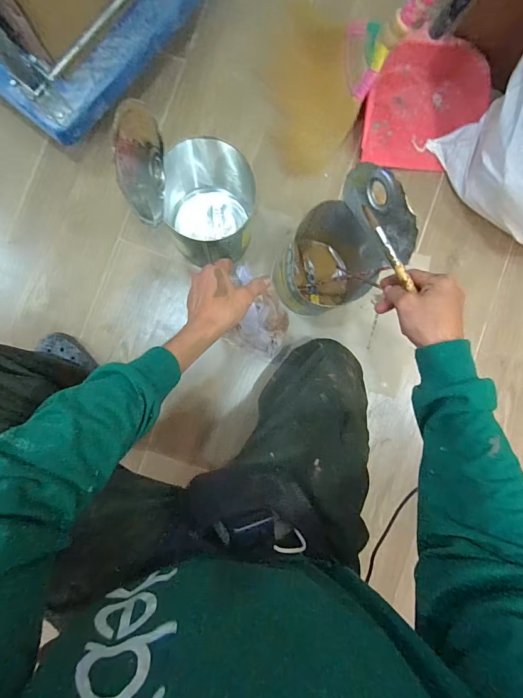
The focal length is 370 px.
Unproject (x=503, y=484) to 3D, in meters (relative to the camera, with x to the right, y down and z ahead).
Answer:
(0.235, 0.131, 0.362)

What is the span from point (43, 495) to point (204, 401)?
503 millimetres

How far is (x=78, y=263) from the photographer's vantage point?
0.79 meters

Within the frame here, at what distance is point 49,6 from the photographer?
0.52 metres

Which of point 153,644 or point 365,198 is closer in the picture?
point 153,644

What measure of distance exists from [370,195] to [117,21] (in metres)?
0.50

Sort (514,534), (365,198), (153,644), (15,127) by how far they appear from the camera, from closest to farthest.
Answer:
(153,644)
(514,534)
(365,198)
(15,127)

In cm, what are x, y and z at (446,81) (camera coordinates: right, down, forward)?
(39.5, -57.0, 79.8)

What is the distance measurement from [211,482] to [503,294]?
75.6cm

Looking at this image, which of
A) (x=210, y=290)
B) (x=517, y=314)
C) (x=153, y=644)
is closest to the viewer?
(x=153, y=644)

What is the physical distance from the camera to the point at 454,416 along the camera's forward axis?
1.283 ft

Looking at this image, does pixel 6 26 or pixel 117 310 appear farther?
pixel 117 310

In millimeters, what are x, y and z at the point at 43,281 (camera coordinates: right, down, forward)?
(-457, -141, 786)

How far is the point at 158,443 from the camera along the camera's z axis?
0.77m

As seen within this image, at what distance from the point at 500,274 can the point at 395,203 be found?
48.7cm

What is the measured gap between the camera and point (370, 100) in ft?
2.44

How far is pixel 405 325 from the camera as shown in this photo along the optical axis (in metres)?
0.42

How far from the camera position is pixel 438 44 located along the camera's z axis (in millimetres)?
755

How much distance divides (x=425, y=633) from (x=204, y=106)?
0.94 metres

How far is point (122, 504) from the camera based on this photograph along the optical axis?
1.464 ft

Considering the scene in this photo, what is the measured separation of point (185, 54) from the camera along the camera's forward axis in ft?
2.60

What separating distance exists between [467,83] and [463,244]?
0.33 metres

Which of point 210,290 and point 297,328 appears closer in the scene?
point 210,290
